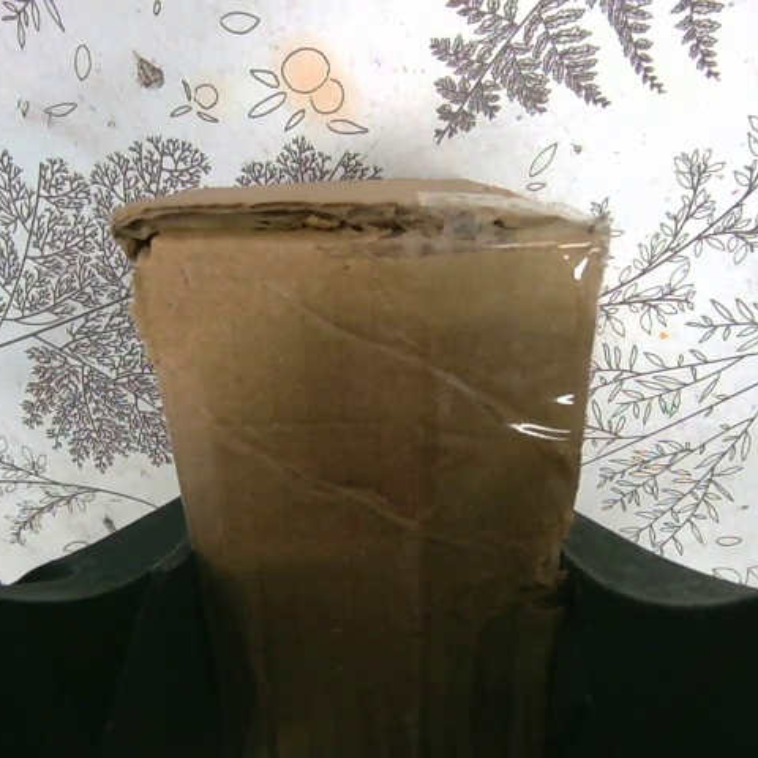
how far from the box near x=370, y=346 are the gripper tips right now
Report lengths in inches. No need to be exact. 3 in
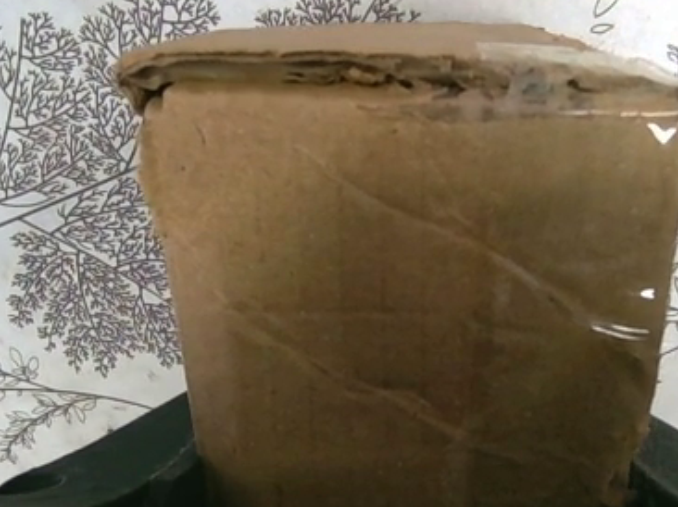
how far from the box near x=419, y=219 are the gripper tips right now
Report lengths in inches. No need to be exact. 3 in
